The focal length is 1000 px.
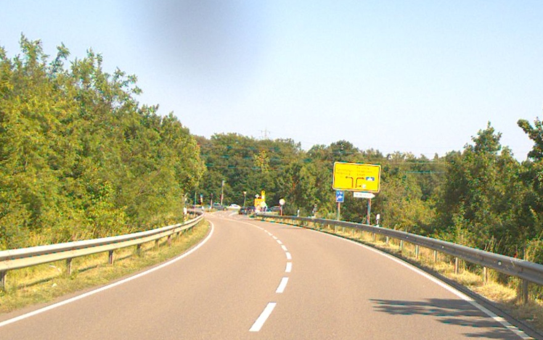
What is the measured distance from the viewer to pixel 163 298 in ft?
55.6

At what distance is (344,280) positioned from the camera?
69.3 feet

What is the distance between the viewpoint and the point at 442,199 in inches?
1996

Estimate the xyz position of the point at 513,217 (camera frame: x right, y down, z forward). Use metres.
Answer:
(7.21, 1.35, 29.15)

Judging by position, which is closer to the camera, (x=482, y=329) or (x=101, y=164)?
(x=482, y=329)

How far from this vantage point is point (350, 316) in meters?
14.3

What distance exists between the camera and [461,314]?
1440cm

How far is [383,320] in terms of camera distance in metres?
13.8

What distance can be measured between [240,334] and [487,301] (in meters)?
5.86

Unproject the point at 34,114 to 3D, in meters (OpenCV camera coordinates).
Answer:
(-7.12, -1.57, 31.05)

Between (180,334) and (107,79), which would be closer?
(180,334)

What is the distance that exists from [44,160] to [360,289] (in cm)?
1734

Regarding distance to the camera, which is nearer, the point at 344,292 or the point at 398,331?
the point at 398,331

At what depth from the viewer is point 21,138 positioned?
84.3 ft

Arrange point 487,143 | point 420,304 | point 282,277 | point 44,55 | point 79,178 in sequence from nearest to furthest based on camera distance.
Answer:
point 420,304 → point 282,277 → point 79,178 → point 44,55 → point 487,143

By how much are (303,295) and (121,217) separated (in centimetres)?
1670

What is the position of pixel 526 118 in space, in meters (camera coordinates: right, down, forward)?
(8.13, -1.56, 31.21)

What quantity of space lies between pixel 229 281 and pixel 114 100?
2056cm

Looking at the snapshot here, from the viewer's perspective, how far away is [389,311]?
1487cm

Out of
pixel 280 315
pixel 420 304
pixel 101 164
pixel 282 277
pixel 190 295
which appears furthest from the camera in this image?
pixel 101 164

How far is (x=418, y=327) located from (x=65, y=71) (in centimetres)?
2342

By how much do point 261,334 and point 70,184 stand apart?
22.6m

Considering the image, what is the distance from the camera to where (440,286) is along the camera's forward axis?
63.4 ft
